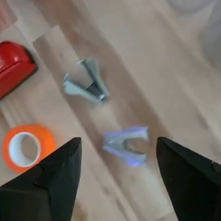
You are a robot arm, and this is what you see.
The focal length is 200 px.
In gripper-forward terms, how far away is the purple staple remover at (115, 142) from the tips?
4.6 inches
